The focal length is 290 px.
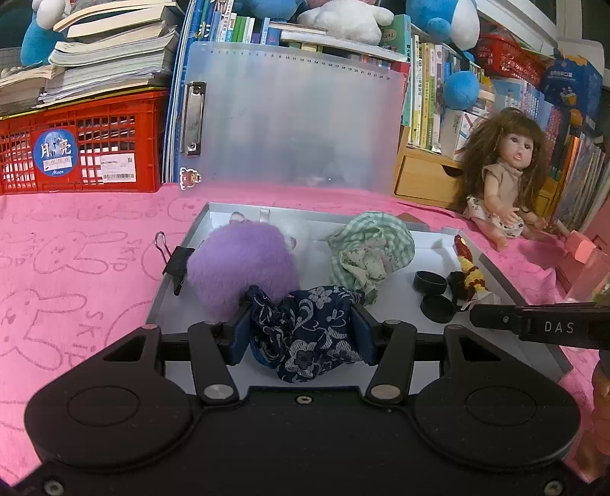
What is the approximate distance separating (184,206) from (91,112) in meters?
0.209

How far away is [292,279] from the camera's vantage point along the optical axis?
188 mm

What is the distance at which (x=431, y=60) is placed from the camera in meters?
0.418

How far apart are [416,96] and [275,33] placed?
0.924 feet

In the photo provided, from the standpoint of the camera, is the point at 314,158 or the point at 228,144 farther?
the point at 314,158

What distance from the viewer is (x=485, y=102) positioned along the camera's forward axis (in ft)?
1.384

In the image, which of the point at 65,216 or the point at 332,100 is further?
the point at 332,100

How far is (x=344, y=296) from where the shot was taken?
0.470 feet

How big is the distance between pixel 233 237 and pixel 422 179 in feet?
1.285

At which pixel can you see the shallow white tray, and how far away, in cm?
(429, 236), 31.1 cm

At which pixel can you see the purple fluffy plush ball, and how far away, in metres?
(240, 267), 0.175 metres

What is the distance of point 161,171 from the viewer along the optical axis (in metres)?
0.381

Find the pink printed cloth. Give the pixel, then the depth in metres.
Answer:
(76, 267), 0.203 metres

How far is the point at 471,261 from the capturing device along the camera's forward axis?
0.894 ft

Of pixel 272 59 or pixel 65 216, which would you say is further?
pixel 272 59

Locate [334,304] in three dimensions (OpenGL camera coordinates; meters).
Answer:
(0.015, -0.032, -0.139)

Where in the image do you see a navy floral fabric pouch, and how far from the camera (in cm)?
[305,336], 12.9 cm

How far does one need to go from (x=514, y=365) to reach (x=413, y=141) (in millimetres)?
511

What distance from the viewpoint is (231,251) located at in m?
0.176

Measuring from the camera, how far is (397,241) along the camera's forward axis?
23.5 centimetres

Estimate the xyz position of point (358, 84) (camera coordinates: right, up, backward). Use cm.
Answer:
(8.2, 23.2, -37.3)

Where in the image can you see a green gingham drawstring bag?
[370,248]
